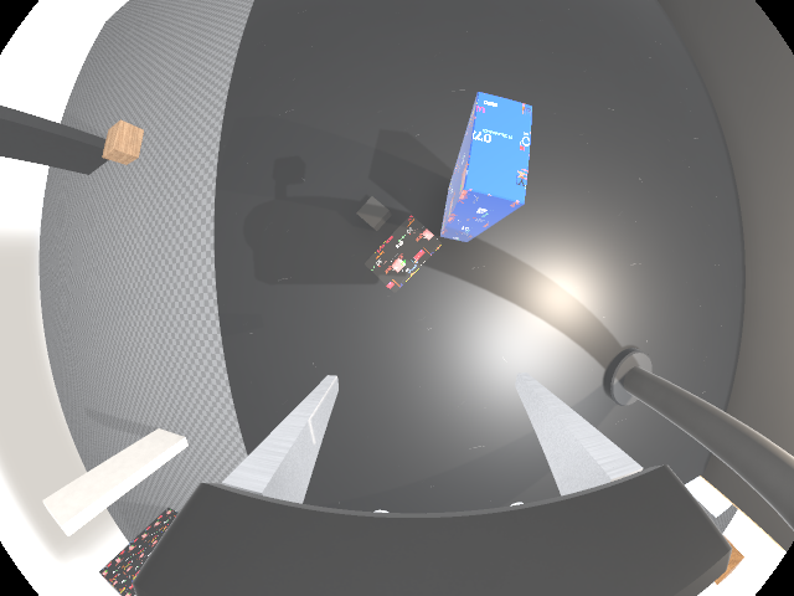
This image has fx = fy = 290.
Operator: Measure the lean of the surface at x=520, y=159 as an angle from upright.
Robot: about 90 degrees
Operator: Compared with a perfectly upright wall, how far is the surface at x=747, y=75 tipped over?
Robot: about 0 degrees
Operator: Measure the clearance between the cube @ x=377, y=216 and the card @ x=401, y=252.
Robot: about 0.6 inches
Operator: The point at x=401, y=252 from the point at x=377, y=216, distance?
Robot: about 2.2 inches
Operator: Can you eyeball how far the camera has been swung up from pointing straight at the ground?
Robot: about 7 degrees
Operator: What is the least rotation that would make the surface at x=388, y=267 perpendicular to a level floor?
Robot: about 90 degrees
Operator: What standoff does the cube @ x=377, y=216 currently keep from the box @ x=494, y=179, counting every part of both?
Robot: about 2.5 inches
